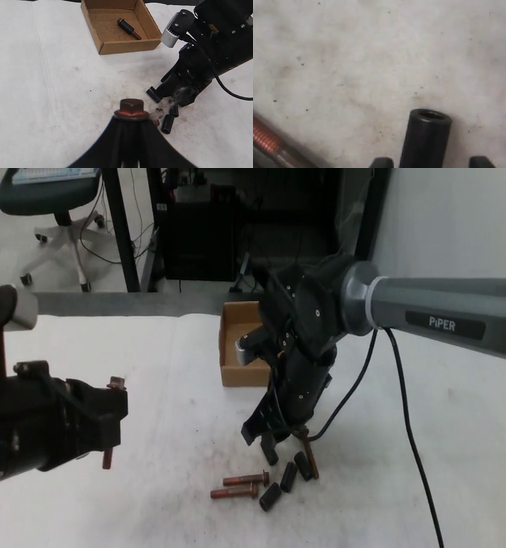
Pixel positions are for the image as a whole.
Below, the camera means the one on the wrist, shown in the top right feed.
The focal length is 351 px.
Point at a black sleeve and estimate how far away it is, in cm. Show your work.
Location: (424, 144)
Edge pixels: (402, 150), (443, 159)
Size in the image = √((443 − 402)² + (159 − 150)²) = 42 px
Real size ≈ 1.7 cm
Depth = focal length × real size ÷ size in the image = 351 × 1.7 ÷ 42 = 14.2 cm
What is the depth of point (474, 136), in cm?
15.3
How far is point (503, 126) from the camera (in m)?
0.151
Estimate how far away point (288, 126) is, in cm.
16.0
